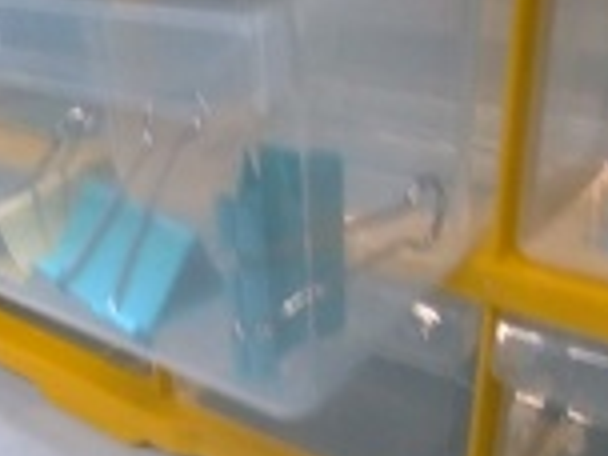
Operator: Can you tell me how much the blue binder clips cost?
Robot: No, I can't tell their price.
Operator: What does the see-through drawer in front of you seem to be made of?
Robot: Clear plastic
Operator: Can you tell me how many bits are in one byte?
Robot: Eight bits
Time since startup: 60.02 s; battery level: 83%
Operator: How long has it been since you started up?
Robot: 60.02 s
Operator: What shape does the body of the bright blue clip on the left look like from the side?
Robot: It looks like a triangular wedge.
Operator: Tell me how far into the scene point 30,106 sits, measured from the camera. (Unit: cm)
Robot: 17.9 centimeters.
